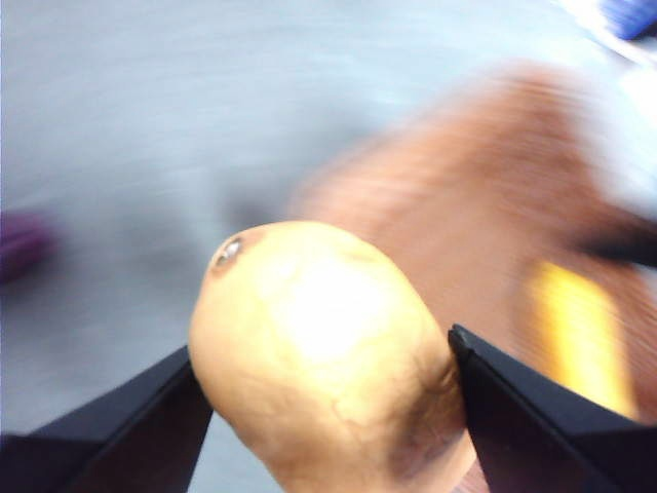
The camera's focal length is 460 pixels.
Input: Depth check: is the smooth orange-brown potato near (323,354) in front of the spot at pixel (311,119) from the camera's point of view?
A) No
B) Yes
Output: B) Yes
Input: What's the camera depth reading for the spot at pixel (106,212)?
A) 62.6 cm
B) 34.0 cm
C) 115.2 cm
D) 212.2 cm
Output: B) 34.0 cm
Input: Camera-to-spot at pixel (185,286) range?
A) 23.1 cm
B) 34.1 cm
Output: B) 34.1 cm
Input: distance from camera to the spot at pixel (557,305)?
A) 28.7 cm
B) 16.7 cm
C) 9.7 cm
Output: A) 28.7 cm
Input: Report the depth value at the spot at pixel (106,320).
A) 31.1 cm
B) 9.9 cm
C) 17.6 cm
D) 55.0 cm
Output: A) 31.1 cm
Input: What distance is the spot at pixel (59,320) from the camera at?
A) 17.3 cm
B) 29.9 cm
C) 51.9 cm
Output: B) 29.9 cm
